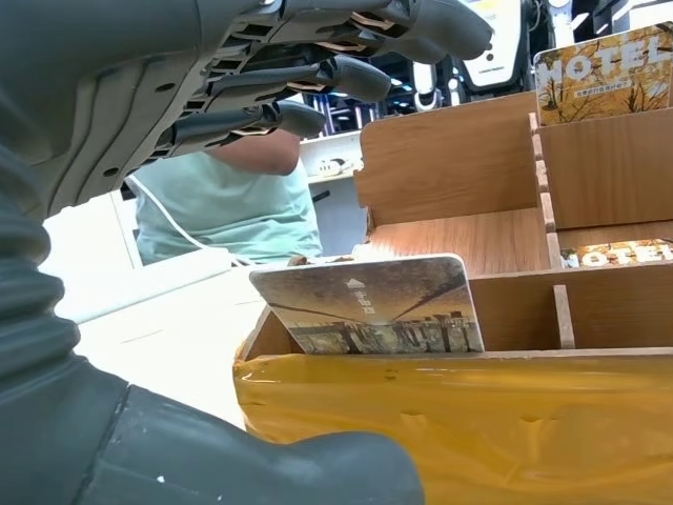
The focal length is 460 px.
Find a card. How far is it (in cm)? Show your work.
Location: (603, 76)
Opposite edges: (601, 37), (613, 114)
Span in pixels = √((613 − 601)² + (114 − 37)²) = 78 px
Physical span ≈ 3.4 cm
Depth = focal length × physical span ÷ span in pixels = 460 × 3.4 ÷ 78 = 20.1 cm
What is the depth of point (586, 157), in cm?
20.9
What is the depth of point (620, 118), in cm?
20.0
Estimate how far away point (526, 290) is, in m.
0.139
